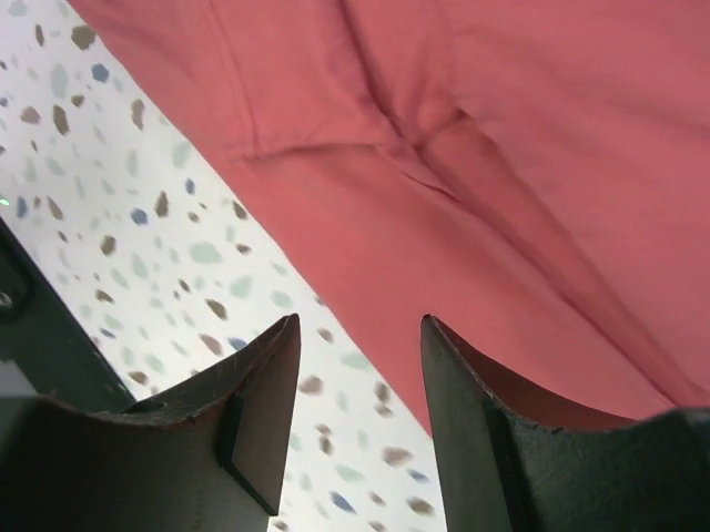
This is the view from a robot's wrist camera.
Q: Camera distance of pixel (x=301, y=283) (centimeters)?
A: approx. 27.8 centimeters
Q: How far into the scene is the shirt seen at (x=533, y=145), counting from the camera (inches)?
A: approx. 8.1 inches
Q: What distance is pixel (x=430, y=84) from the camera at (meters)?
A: approx. 0.216 meters
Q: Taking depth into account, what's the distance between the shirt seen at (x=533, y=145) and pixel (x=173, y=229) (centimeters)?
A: approx. 24.0 centimeters
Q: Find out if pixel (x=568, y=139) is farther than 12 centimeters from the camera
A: yes
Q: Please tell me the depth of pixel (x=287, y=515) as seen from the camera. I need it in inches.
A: approx. 13.5 inches
